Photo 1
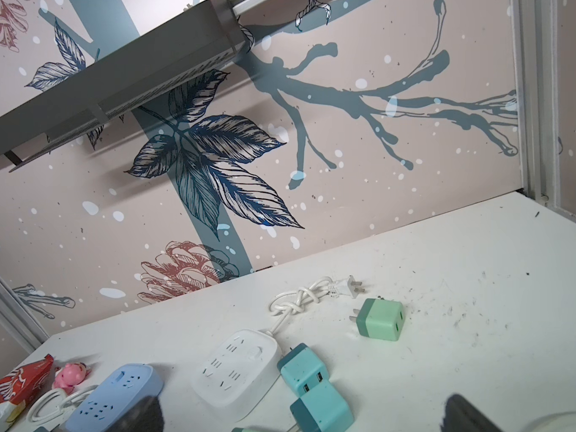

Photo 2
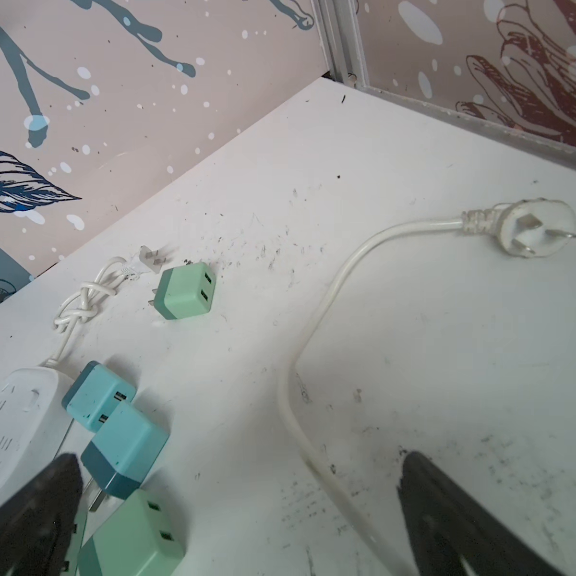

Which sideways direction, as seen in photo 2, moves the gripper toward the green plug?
left
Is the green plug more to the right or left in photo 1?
right
